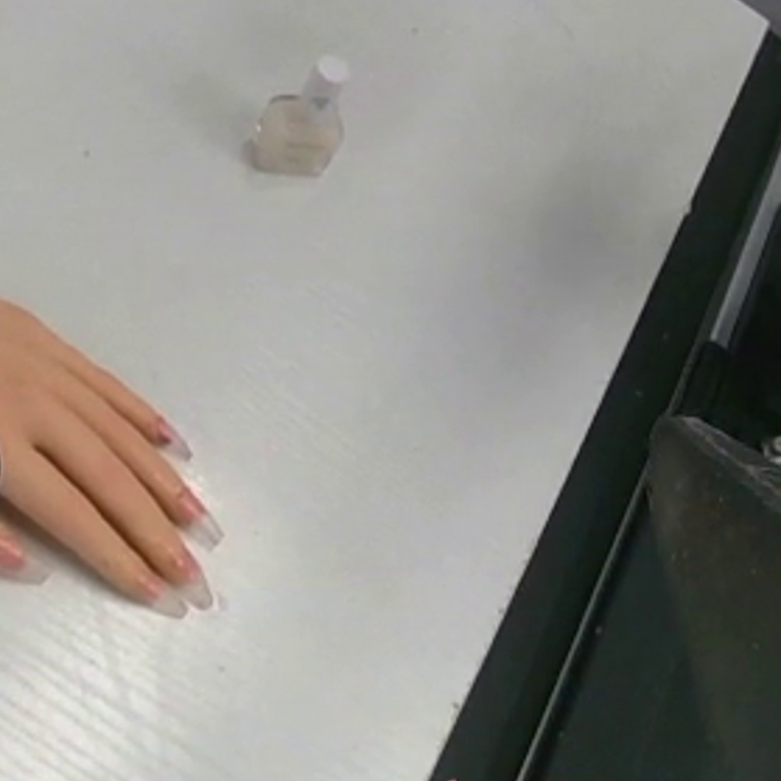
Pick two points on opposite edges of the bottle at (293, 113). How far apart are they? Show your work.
Actual span ≈ 3.6 cm
Opposite edges: (264, 111), (339, 118)
Span in pixels = √((339 - 264)² + (118 - 111)²) = 75 px
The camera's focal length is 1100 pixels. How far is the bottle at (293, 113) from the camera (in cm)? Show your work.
Distance from the camera = focal length · actual span / span in pixels = 1100 · 3.6 / 75 = 52.8 cm
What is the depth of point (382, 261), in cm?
51.7
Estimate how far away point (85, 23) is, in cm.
52.8
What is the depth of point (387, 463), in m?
0.465
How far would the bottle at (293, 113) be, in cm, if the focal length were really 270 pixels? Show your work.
Distance from the camera = focal length · actual span / span in pixels = 270 · 3.6 / 75 = 13.0 cm
